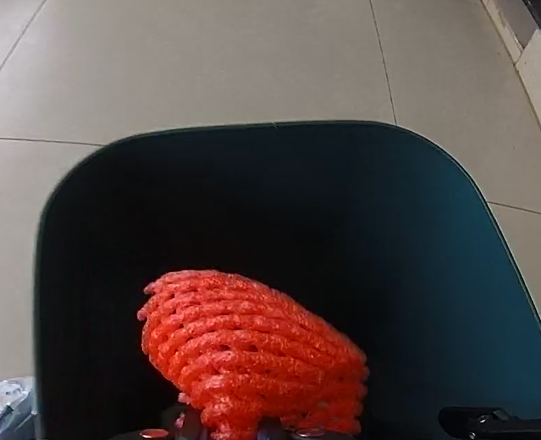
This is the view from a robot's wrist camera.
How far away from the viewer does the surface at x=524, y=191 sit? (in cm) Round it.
65
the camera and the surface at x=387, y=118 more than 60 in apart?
No.
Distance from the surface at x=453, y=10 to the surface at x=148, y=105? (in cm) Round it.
65
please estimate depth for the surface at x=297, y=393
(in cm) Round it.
12
